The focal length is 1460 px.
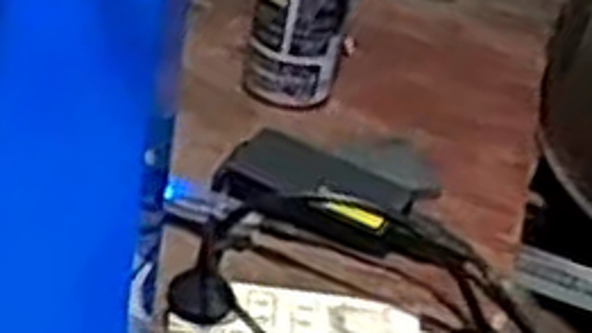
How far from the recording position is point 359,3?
46.24 inches

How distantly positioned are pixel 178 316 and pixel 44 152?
219mm

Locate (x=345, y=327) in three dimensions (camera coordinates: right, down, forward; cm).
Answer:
(2.8, 9.1, 82.0)

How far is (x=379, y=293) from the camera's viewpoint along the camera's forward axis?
88.1 centimetres

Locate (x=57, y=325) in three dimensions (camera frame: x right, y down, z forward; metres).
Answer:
(-0.113, 0.075, 0.685)

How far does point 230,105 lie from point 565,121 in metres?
0.37

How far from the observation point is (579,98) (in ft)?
4.08

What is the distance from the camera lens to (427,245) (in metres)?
0.88

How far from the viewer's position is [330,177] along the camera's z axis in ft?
2.95

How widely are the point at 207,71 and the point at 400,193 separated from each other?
215 millimetres

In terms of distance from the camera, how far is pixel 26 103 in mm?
587

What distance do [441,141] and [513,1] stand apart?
0.29m

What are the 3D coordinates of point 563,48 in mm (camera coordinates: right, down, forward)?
(226, -99, 1238)

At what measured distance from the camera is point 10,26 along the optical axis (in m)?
0.56

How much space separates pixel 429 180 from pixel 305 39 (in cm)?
13.0

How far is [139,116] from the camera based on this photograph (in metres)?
0.60

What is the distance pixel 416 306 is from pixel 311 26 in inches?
8.76

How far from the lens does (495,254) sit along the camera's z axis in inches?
37.07
